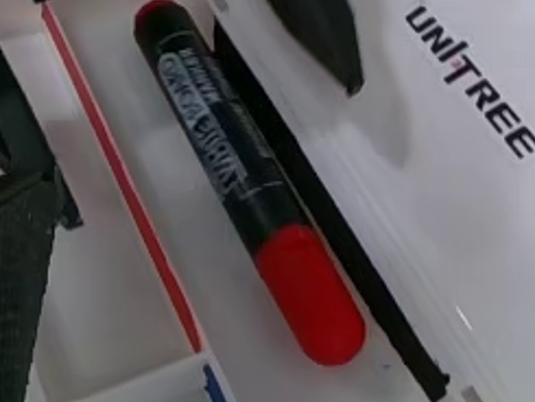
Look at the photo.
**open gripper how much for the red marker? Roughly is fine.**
2 centimetres

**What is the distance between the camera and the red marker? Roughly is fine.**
21 centimetres

